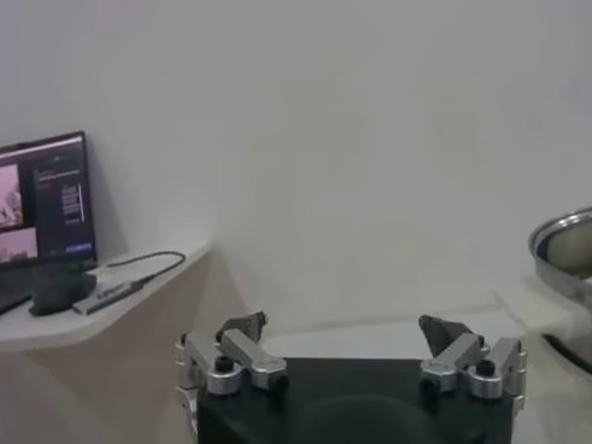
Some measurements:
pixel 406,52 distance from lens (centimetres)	65.0
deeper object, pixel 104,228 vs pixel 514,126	pixel 104,228
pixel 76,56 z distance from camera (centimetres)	79.9
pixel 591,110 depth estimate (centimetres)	59.5
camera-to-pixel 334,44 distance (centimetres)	67.6
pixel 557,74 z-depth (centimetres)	59.9
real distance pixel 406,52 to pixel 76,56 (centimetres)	62.8
